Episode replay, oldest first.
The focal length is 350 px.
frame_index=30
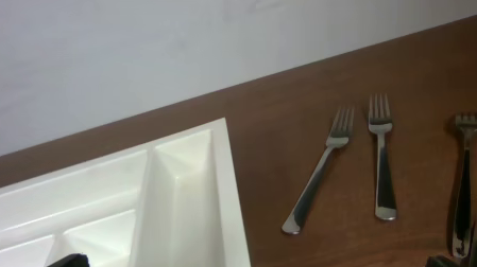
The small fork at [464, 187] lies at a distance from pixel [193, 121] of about 38.3 centimetres.
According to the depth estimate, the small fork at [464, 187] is 28.9 centimetres from the camera.
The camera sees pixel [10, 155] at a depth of 64.6 centimetres.
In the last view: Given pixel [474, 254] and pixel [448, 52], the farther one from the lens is pixel [448, 52].
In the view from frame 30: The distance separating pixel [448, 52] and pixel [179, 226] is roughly 45.8 centimetres.
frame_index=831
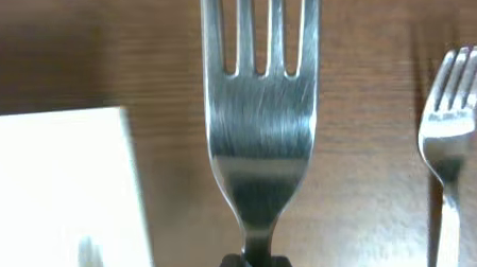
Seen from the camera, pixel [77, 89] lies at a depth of 18.5 centimetres.
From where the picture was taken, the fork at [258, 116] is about 8.4 centimetres away.
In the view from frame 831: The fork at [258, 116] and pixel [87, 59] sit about 13.2 centimetres from each other.
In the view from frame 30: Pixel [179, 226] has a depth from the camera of 35.4 centimetres.
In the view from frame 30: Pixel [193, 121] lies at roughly 55.3 centimetres from the camera.
